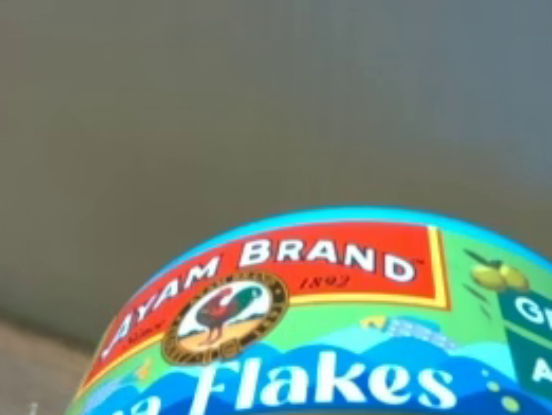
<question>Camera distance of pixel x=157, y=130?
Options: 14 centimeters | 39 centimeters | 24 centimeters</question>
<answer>24 centimeters</answer>
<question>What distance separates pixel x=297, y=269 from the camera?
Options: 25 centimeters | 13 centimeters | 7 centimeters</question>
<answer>7 centimeters</answer>
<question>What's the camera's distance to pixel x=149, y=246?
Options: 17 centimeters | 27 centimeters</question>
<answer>27 centimeters</answer>
